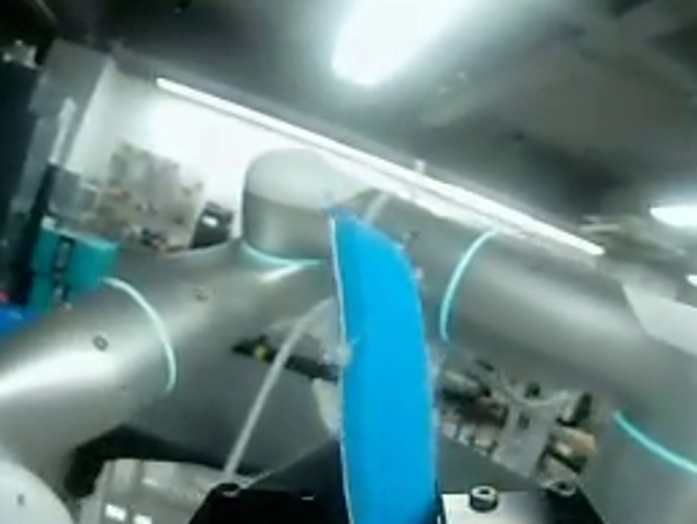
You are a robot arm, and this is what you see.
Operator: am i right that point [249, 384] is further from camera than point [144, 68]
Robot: No.
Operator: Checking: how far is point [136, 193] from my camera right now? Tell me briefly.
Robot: The camera sees point [136, 193] at a depth of 6.03 meters.
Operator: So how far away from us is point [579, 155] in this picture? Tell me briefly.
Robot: The camera sees point [579, 155] at a depth of 5.31 meters.
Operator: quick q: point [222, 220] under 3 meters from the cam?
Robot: No.
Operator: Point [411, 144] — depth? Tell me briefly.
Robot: Along the camera's viewing axis, point [411, 144] is 5.85 meters out.
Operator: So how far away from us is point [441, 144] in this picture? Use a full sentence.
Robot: The distance between the camera and point [441, 144] comes out to 5.84 meters.
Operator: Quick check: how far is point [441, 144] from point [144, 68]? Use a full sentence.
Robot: Measured point to point, point [441, 144] and point [144, 68] are 3.42 meters apart.
